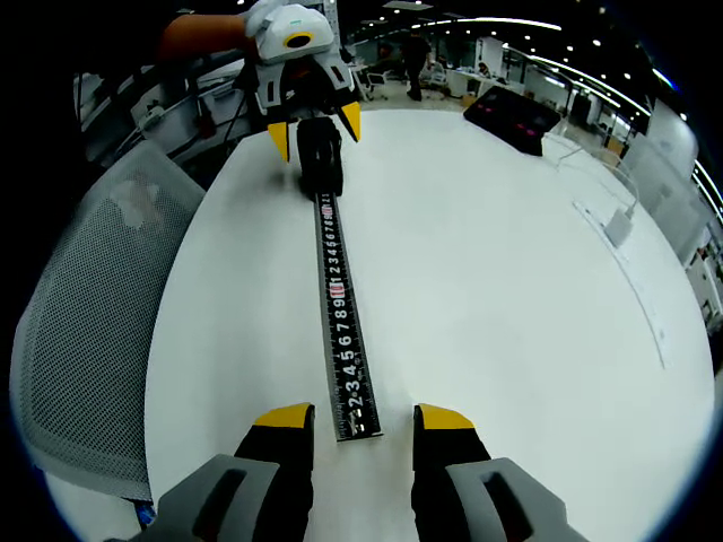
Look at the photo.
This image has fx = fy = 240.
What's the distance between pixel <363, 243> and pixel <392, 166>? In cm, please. roughly 14.9 cm
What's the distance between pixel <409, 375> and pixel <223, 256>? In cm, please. roughly 22.1 cm
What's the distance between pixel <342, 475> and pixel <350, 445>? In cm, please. roughly 2.2 cm
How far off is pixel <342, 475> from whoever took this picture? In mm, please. roughly 113 mm
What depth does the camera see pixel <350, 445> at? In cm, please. roughly 12.5 cm
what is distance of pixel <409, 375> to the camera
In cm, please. roughly 14.8 cm
